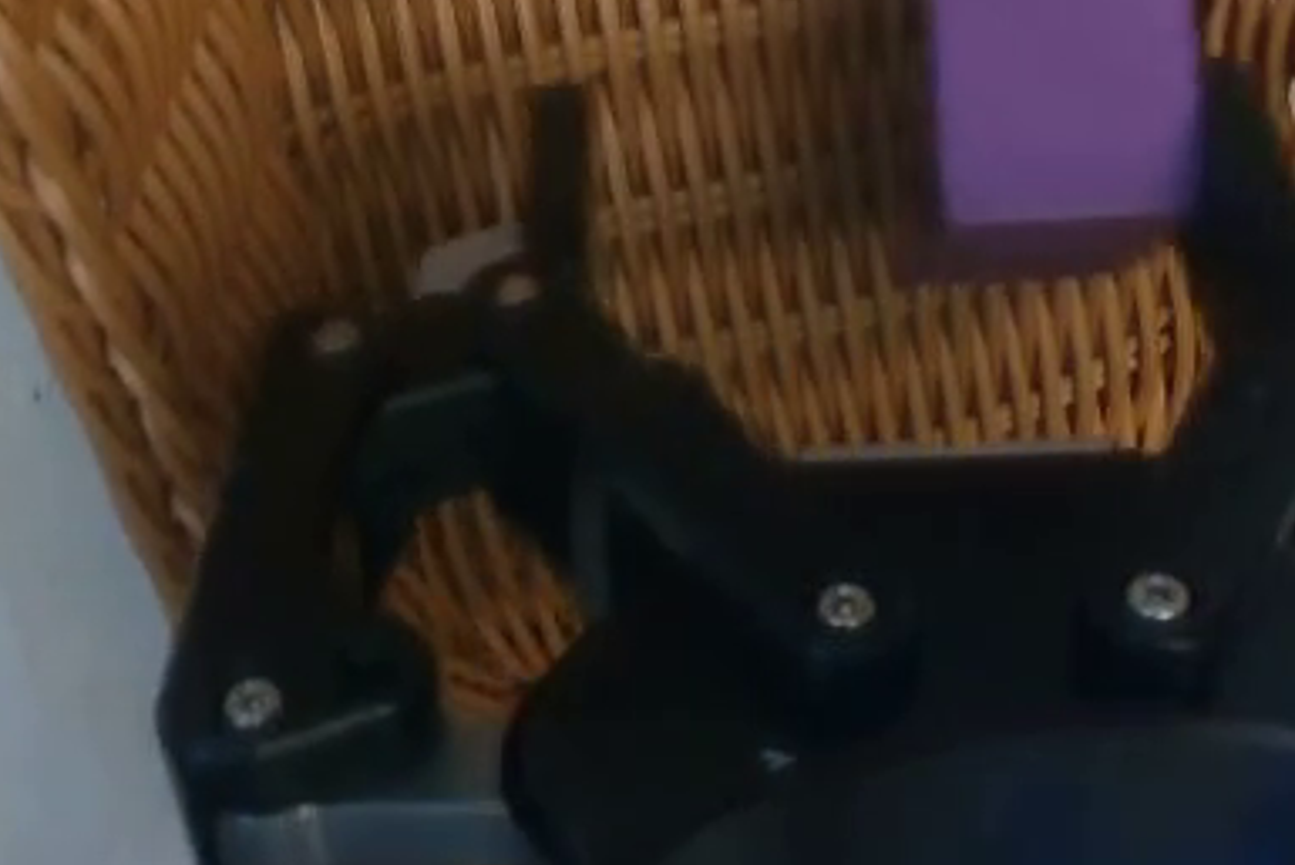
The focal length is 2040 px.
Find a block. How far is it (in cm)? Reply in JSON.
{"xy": [1064, 38], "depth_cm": 19.9}
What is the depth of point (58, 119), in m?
0.222
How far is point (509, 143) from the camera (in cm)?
28.8
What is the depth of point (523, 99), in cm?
28.4
